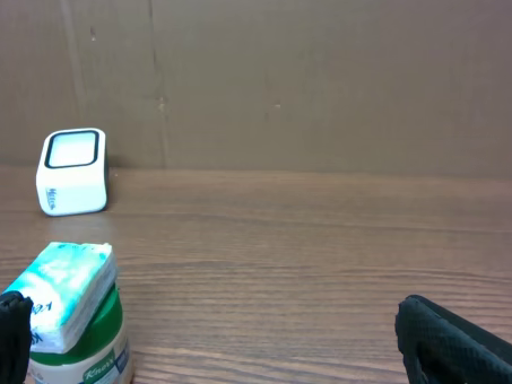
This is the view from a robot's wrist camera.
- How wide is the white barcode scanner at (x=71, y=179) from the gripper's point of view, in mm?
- 93mm, roughly.
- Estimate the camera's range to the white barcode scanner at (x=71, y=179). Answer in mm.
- I'd say 491mm.
